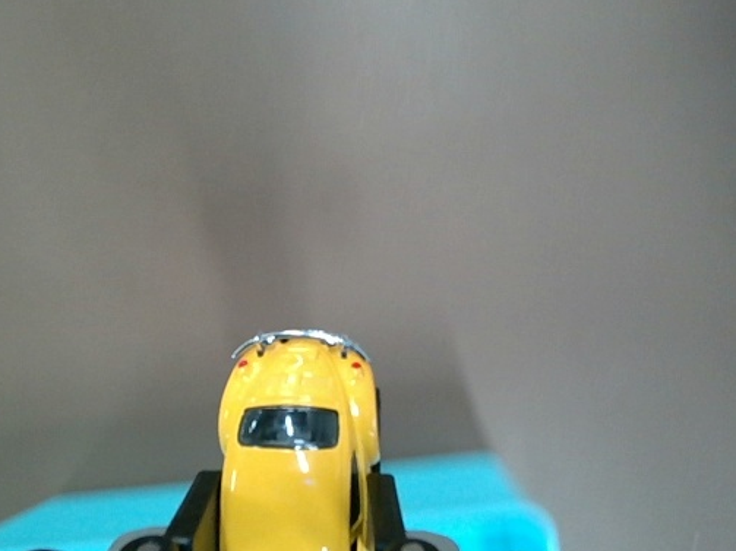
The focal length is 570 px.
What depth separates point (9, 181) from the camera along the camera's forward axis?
36.0 cm

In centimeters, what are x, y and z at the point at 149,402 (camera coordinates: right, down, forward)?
(-14.1, 8.3, 35.6)

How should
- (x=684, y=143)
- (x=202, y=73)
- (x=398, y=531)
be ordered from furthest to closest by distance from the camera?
(x=202, y=73) > (x=684, y=143) > (x=398, y=531)

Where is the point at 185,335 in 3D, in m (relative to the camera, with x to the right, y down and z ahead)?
(-0.116, 0.038, 0.353)

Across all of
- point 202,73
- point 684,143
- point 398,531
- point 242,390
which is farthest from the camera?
point 202,73

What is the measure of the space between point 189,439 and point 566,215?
0.882 feet

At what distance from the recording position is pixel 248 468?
0.138 metres

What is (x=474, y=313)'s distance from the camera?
337 mm

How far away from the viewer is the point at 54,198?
1.175 feet

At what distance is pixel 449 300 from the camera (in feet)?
1.110

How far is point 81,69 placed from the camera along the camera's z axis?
35.4 centimetres

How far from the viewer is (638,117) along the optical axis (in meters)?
0.328

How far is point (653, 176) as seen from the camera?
328 millimetres

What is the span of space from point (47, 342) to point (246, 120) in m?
0.197

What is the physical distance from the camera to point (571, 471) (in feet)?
1.098

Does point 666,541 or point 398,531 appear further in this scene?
point 666,541

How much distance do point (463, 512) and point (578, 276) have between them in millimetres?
155

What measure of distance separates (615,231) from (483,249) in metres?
0.074

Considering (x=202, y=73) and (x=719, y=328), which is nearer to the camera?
(x=719, y=328)

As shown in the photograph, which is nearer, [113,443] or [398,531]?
[398,531]

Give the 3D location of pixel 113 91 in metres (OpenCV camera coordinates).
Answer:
(-0.161, -0.117, 0.353)

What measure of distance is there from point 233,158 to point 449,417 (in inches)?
8.09

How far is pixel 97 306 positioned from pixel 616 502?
342 mm
